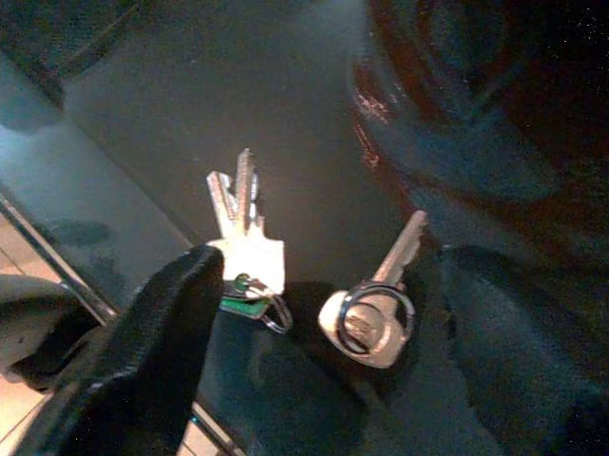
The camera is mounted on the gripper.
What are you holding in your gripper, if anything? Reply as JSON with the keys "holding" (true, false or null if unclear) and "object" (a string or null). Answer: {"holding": false, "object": null}
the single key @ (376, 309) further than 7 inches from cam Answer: no
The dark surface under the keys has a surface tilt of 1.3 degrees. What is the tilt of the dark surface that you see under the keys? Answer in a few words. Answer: 1.3 degrees
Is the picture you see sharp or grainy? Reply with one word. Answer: Grainy
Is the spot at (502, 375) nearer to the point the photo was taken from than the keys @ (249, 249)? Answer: yes
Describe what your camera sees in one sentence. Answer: Two sets of metal keys on rings, one with a green tag, lie on a dark, shiny surface between two dark, blurry gripper fingers.
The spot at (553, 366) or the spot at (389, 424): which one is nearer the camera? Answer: the spot at (553, 366)
